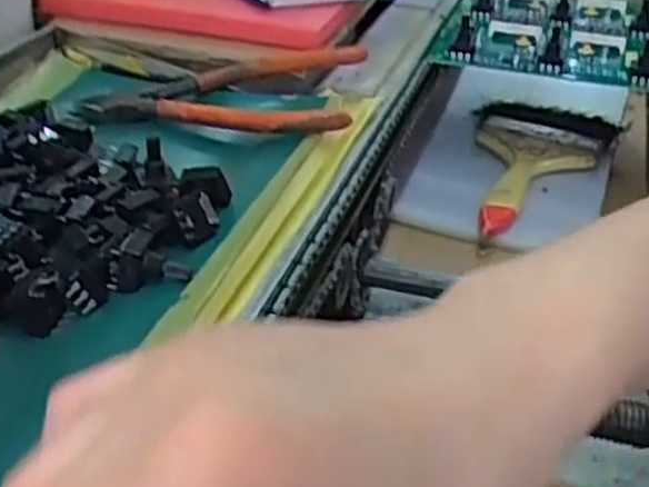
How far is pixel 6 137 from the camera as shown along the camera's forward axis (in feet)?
1.382

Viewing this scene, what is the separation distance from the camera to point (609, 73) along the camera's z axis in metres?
0.609

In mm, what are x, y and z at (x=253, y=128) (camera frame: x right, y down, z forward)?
(-37, -60, 462)

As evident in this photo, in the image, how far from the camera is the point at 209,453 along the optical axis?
147 millimetres

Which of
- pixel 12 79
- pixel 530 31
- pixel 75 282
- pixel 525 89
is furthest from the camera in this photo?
pixel 525 89

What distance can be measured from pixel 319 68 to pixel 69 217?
0.225 meters

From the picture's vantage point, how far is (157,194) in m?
0.375

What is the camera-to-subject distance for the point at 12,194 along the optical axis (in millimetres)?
379

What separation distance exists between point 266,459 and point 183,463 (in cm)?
1.4

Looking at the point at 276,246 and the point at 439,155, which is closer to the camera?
the point at 276,246

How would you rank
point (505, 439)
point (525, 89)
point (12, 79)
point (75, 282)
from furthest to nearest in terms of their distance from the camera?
point (525, 89) > point (12, 79) > point (75, 282) > point (505, 439)

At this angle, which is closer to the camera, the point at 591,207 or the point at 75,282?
the point at 75,282

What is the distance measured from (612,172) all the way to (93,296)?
48.9cm

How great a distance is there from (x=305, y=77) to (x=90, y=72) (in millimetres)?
129

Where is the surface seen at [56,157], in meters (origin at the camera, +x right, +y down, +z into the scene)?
(-0.124, -0.040, 0.411)

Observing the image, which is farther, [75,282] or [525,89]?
[525,89]

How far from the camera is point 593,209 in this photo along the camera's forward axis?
0.656 m

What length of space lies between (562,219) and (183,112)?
0.289 metres

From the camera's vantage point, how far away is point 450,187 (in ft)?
2.179

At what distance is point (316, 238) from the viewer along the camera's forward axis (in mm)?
401

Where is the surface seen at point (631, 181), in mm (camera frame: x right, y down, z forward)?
(242, -49, 694)

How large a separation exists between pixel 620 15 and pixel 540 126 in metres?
0.114

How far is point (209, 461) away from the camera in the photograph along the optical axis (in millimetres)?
146
